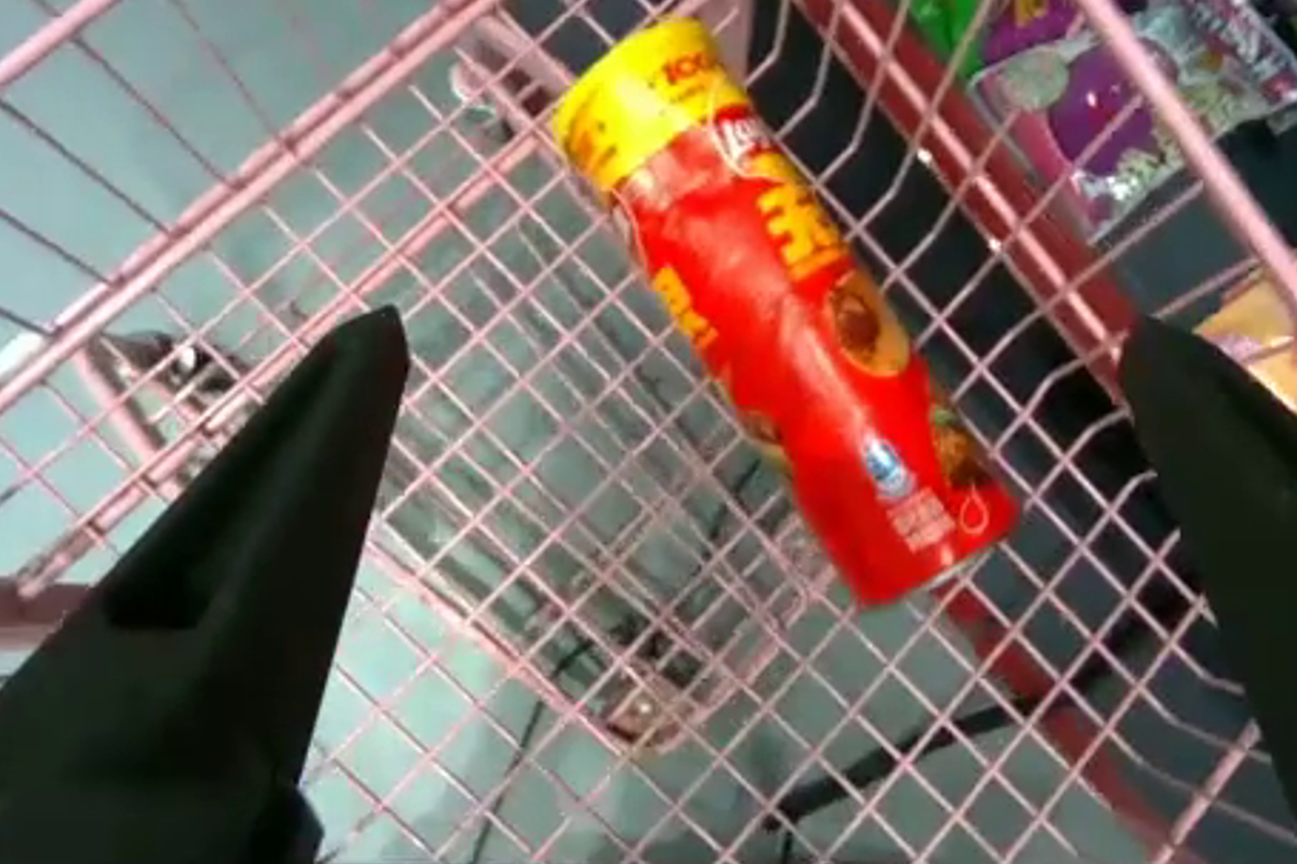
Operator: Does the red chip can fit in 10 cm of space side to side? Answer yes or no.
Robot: yes
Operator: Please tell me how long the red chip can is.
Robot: around 19.1 cm
